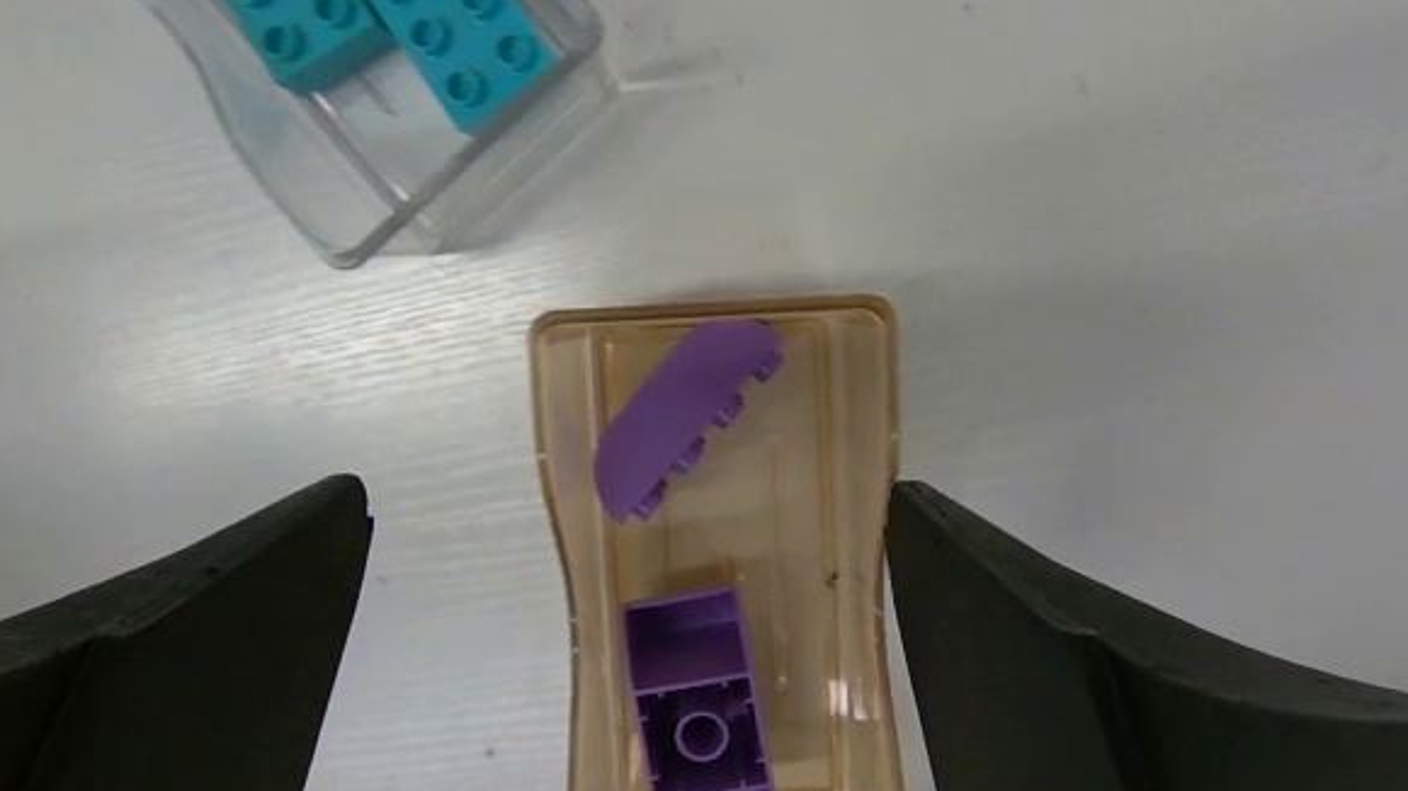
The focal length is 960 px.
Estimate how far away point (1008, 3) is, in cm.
25.6
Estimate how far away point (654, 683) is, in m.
0.236
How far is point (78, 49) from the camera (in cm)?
27.1
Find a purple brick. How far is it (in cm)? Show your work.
Location: (690, 658)
Opposite edges: (636, 718), (755, 695)
Size in pixels = sqrt((755 - 636)^2 + (718 - 695)^2) = 121 px
Actual size: about 3.1 cm
Depth = focal length * actual size / size in pixels = 960 * 3.1 / 121 = 24.6 cm
